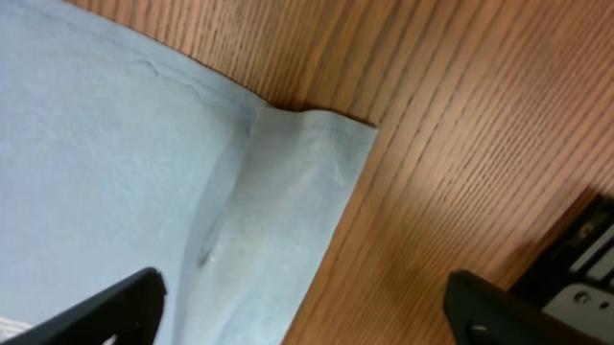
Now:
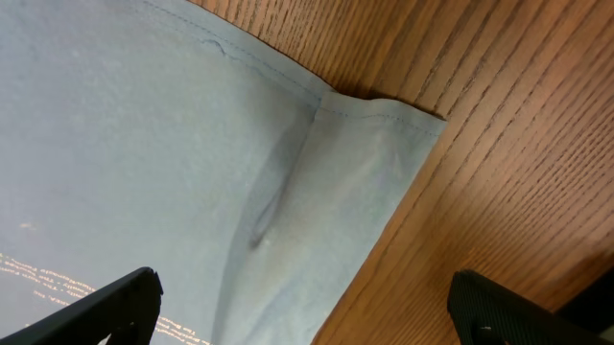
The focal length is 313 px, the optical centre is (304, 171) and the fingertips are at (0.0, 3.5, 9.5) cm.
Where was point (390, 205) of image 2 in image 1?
[335, 212]
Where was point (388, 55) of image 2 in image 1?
[317, 69]
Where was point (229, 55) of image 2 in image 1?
[162, 74]
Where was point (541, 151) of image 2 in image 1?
[467, 152]
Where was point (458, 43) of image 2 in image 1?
[380, 56]
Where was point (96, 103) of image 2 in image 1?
[24, 130]
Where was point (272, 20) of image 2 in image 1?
[203, 39]
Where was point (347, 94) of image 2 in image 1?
[282, 107]
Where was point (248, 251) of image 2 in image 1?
[197, 269]
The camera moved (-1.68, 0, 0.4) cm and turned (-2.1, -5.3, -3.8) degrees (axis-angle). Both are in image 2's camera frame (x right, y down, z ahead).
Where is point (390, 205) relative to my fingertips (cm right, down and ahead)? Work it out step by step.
Match in image 1: (335, 212)
Lens distortion: small
With the camera's turn undone = (335, 212) rotated by (2.1, 5.3, 3.8) degrees = (362, 204)
Parallax in x = 362 − 390 = -28 px
Pixels from centre = 362 − 304 = 58 px
Depth = (focal length × move right − pixels from centre × move ahead) ÷ parallax = (313 × (-1.68) − 58 × 0.4) ÷ (-28) = (-525.84 − 23.2) ÷ (-28) = -549.04 ÷ (-28) = 19.6 cm
Right of the camera = (x − centre x) × depth ÷ focal length = (390 − 304) × 19.6 ÷ 313 = 5.4 cm
Down from the camera = (y − centre y) × depth ÷ focal length = (205 − 171) × 19.6 ÷ 313 = 2.1 cm
Offset = (right, down, depth) − fingertips = (5.4, 2.1, 19.6) − (0.0, 3.5, 9.5) = (5.4, -1.4, 10.1) cm
Would the fingertips close on that exact spot? no
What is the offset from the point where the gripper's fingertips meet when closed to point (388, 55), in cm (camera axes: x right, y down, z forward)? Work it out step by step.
Match in image 1: (317, 69)
Lens distortion: small
With the camera's turn undone = (317, 69) rotated by (2.1, 5.3, 3.8) degrees = (354, 57)
Parallax in x = 354 − 388 = -34 px
Pixels from centre = 354 − 304 = 50 px
Depth = (focal length × move right − pixels from centre × move ahead) ÷ parallax = (313 × (-1.68) − 50 × 0.4) ÷ (-34) = (-525.84 − 20) ÷ (-34) = -545.84 ÷ (-34) = 16.1 cm
Right of the camera = (x − centre x) × depth ÷ focal length = (388 − 304) × 16.1 ÷ 313 = 4.3 cm
Down from the camera = (y − centre y) × depth ÷ focal length = (55 − 171) × 16.1 ÷ 313 = -6.0 cm
Offset = (right, down, depth) − fingertips = (4.3, -6.0, 16.1) − (0.0, 3.5, 9.5) = (4.3, -9.5, 6.6) cm
Would the fingertips close on that exact spot? no
